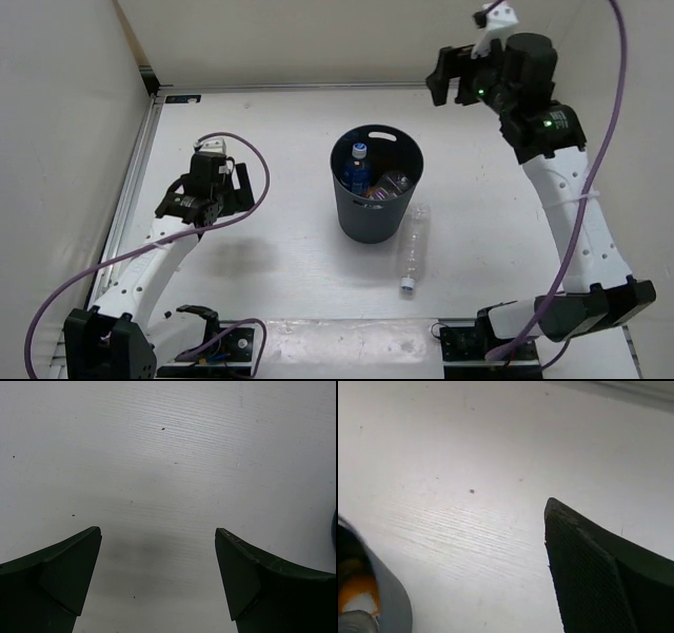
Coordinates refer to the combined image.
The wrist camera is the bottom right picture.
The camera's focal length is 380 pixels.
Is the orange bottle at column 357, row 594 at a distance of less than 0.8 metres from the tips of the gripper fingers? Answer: yes
